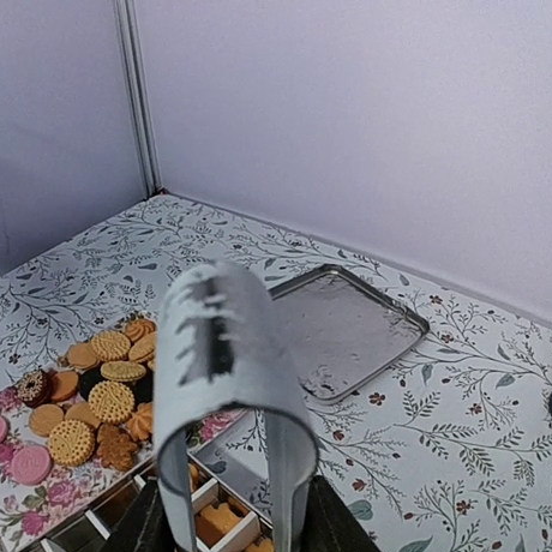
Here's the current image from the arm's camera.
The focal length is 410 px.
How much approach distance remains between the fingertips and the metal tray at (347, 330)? 33.8 centimeters
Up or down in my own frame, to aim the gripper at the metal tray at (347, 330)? down
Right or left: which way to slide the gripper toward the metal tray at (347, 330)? right
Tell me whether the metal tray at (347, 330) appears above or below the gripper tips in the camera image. above
